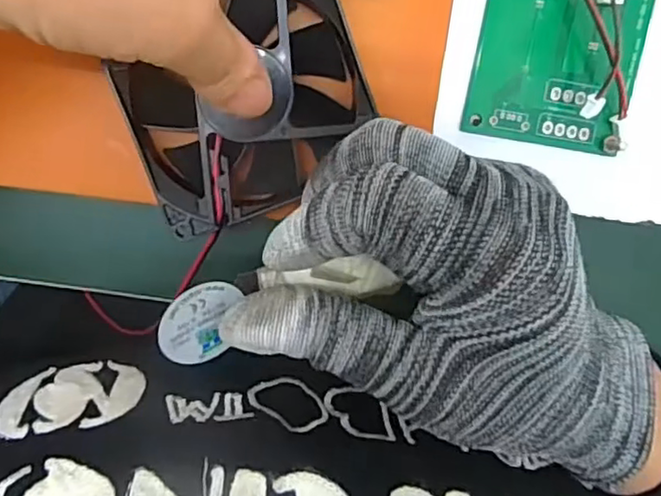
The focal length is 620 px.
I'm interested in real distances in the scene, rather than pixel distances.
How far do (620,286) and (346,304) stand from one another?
47.7 cm

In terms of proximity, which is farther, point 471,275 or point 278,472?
point 278,472

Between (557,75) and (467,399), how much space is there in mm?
135

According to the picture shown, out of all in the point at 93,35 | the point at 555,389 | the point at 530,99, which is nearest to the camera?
the point at 93,35

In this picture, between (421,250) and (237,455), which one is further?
(237,455)

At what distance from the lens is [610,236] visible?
0.59 metres

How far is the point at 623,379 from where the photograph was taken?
0.684ft

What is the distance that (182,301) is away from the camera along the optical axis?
0.18 m

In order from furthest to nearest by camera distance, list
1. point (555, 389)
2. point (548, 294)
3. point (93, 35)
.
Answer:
point (555, 389) → point (548, 294) → point (93, 35)

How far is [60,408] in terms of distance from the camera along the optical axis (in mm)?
195

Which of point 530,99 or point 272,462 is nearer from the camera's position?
point 272,462

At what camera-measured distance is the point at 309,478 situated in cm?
18.8

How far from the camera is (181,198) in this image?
0.689 feet

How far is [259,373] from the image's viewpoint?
226mm

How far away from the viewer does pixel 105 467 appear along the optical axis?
6.99 inches

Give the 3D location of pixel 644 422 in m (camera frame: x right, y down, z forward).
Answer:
(0.102, 0.056, 0.211)

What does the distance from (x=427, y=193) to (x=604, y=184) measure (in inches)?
11.91

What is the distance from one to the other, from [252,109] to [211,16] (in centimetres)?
4.7

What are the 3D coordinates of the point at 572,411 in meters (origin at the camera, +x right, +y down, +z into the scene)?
(0.070, 0.046, 0.188)

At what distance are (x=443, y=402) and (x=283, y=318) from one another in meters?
0.05

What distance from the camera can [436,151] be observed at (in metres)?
0.17

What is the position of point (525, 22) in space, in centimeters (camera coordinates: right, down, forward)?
(7.5, -8.8, 23.4)

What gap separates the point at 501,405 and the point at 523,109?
0.12m
